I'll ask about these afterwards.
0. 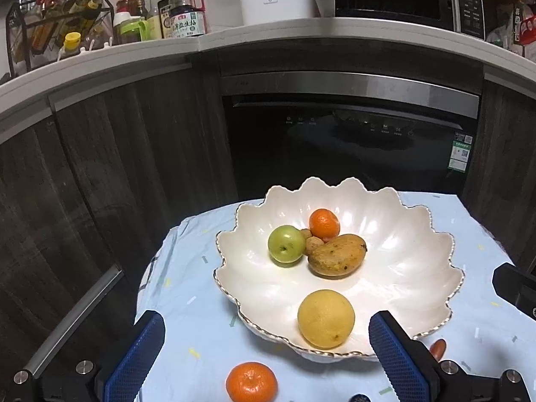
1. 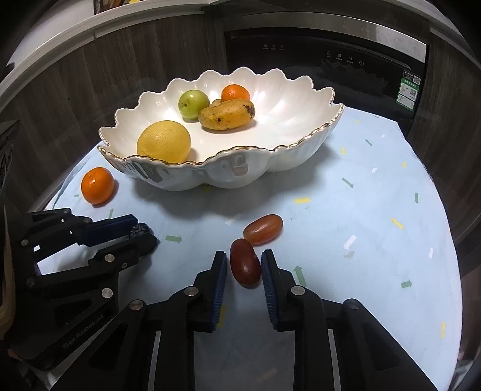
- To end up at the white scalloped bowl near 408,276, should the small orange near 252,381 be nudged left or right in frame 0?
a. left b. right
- b
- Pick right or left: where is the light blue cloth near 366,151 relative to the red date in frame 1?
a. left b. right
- b
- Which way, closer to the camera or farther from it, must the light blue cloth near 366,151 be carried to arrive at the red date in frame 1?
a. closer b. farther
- a
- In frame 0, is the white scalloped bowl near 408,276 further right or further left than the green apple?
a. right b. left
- a
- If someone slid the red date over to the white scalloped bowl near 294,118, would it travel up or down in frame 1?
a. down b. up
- b
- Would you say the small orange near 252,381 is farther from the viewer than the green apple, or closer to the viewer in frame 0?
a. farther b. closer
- b
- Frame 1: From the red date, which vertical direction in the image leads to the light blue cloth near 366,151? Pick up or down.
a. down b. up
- b
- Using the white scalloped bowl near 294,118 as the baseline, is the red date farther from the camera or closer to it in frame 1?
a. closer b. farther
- a
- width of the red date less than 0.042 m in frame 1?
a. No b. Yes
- b
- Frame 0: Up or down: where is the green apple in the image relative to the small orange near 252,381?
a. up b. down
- a
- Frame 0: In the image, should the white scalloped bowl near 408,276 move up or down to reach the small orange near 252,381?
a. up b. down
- b
